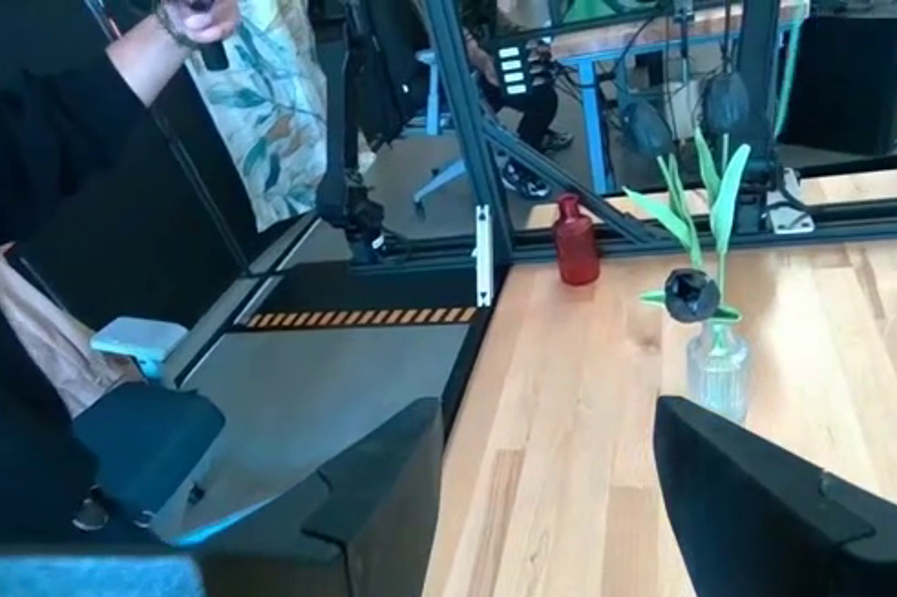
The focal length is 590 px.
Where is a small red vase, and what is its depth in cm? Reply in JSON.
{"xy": [578, 241], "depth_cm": 84.7}
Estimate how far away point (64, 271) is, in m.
2.133
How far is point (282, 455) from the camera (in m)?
1.985
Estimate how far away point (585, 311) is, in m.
0.835
